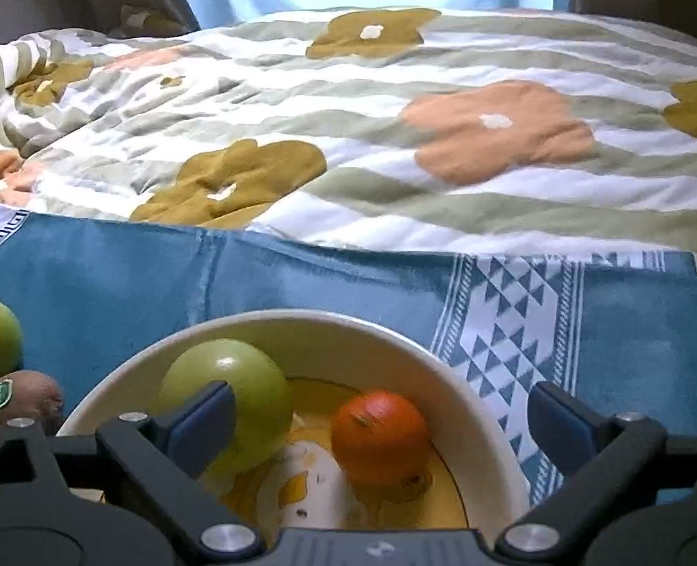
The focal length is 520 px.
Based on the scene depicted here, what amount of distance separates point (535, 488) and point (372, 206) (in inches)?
19.75

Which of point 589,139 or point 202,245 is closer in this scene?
point 202,245

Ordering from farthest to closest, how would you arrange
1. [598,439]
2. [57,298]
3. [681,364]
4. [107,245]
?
[107,245] → [57,298] → [681,364] → [598,439]

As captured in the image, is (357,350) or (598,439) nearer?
(598,439)

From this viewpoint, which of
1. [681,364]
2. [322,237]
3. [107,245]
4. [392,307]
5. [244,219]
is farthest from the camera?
[244,219]

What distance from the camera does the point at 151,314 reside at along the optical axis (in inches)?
11.72

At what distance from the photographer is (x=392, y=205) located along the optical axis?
65.1 centimetres

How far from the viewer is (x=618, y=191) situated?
57.2 centimetres

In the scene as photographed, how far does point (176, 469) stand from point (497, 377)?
0.595 ft

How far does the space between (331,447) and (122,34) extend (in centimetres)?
179.8

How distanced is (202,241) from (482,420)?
0.231m

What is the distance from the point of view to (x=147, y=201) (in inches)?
30.58

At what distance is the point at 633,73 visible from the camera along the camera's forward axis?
75.8 centimetres

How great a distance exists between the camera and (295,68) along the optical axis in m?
1.002

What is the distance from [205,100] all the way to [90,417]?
89.0 cm

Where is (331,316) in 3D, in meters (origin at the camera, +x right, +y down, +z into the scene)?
(-0.007, 0.015, 0.224)

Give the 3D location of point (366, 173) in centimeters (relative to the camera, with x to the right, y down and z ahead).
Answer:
(2.3, -14.7, 68.2)

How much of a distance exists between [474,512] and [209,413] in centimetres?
11.1

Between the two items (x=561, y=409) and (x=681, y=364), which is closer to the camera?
(x=561, y=409)

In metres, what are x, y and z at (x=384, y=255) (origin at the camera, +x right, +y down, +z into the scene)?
(0.021, -0.016, 0.298)

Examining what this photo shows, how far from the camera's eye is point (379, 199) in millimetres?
658

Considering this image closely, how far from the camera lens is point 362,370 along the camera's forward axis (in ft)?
0.720

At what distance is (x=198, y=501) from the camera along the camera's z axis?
0.223 feet
